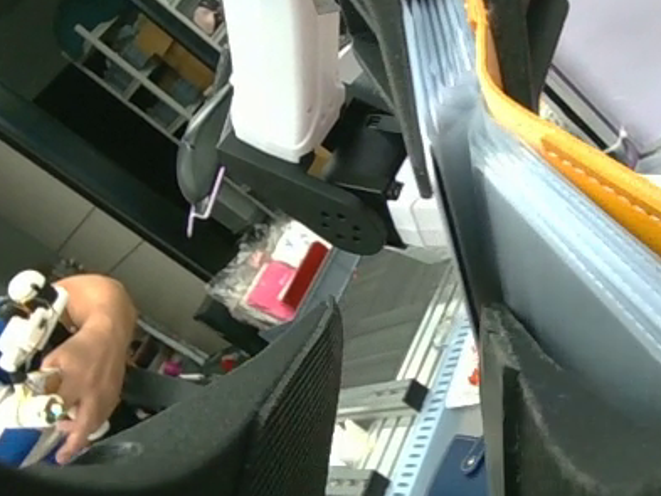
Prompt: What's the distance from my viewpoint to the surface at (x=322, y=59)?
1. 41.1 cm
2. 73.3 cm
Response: 1.

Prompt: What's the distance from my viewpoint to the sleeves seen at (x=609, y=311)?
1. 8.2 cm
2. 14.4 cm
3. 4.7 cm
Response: 1.

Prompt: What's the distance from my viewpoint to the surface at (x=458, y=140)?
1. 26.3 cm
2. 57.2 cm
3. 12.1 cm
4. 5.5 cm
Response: 3.

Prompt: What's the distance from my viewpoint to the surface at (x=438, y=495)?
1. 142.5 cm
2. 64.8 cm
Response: 2.

